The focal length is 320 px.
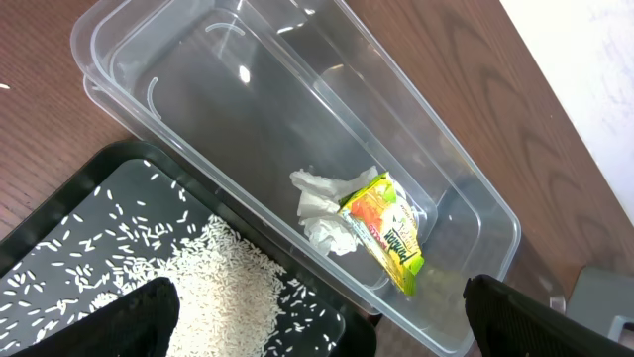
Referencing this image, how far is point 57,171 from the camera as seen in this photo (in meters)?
0.217

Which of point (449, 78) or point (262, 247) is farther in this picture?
point (449, 78)

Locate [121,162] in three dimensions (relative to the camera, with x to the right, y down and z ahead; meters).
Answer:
(-0.142, -0.012, 0.229)

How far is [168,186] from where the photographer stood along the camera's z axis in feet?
0.803

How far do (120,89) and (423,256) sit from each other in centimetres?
29.8

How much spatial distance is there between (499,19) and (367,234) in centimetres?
36.1

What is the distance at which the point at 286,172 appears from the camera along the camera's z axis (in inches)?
11.28

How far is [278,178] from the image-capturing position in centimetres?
28.3

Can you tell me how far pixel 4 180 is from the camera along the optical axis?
20.5 centimetres

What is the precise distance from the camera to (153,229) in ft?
0.787

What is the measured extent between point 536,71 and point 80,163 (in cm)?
55.8

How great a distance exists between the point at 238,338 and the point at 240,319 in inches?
0.62

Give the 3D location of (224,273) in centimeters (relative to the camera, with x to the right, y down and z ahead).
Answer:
(-7.8, 7.7, 26.3)

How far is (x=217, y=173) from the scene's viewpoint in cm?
24.9

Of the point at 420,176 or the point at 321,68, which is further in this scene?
the point at 420,176

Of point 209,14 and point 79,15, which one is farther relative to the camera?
point 209,14

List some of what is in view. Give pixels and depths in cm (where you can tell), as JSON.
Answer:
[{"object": "clear tub", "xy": [248, 99]}, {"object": "wrapper", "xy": [385, 228], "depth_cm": 29.4}]

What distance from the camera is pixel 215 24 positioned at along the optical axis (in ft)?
0.850
